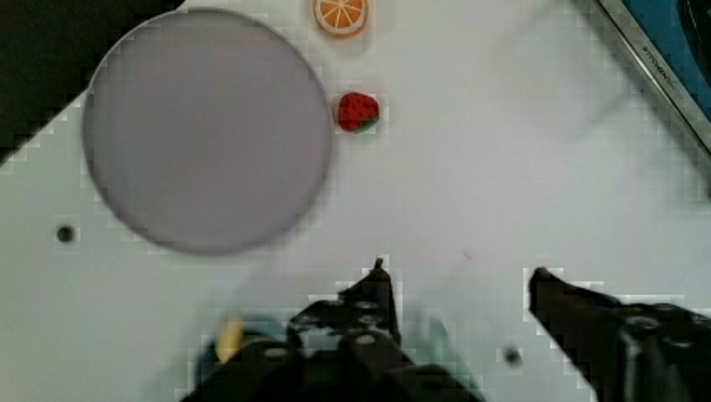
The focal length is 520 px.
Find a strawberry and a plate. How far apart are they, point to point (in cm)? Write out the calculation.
Strawberry: pixel (358, 111), depth ≈ 53.6 cm
Plate: pixel (205, 129), depth ≈ 52.0 cm
Offset across the image ≈ 15.4 cm
Depth offset = 53.6 - 52.0 = 1.6 cm
Straight-line distance = √(offset across the image² + depth offset²) = √(15.4² + 1.6²) = 15.5 cm
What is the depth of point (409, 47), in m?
0.547
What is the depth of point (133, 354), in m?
0.537
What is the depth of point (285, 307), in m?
0.538
